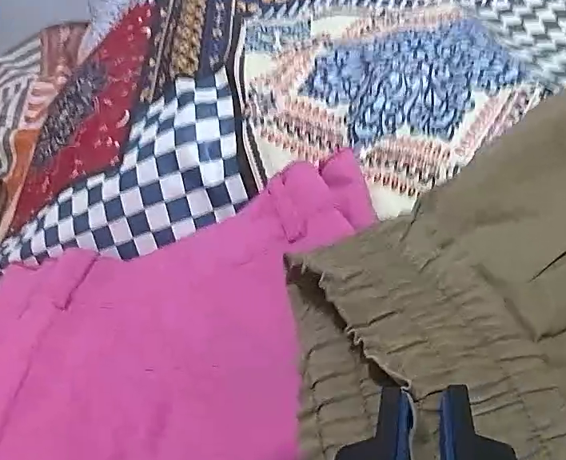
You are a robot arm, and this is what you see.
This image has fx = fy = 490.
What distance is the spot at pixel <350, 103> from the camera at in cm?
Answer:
about 27.8 cm
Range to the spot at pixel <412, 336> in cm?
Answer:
about 14.0 cm
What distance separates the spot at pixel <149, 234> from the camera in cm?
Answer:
about 31.3 cm
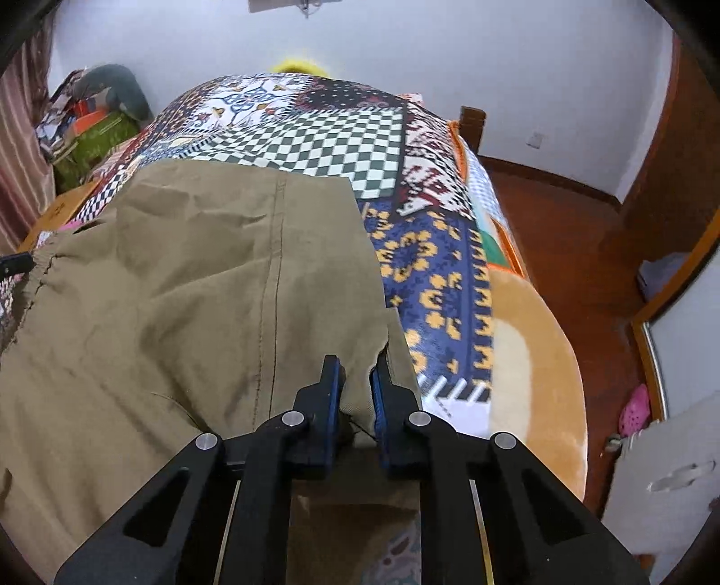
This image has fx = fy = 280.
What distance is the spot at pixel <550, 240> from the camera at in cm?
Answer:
about 104.0 cm
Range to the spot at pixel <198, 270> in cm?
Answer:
about 14.7 cm
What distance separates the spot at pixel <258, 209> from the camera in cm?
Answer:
about 18.0 cm
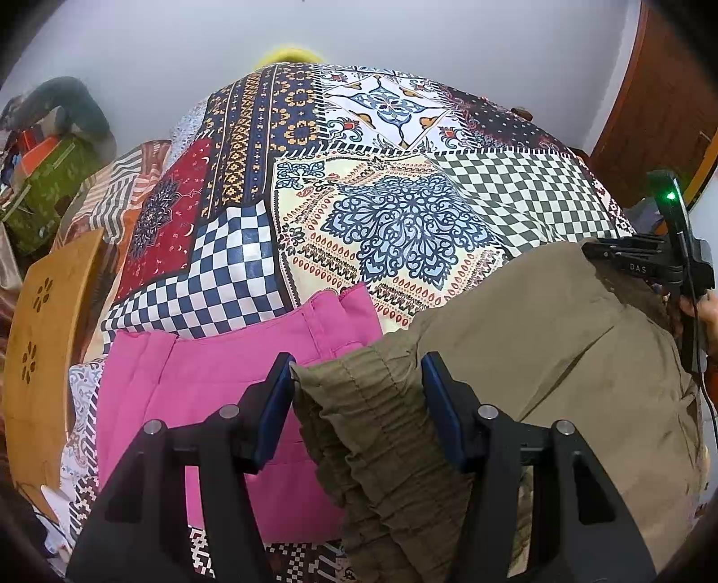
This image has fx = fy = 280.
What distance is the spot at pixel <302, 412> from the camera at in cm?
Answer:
about 11.0 cm
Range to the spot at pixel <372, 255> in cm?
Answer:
about 20.7 cm
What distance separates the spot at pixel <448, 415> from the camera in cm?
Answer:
about 7.6 cm
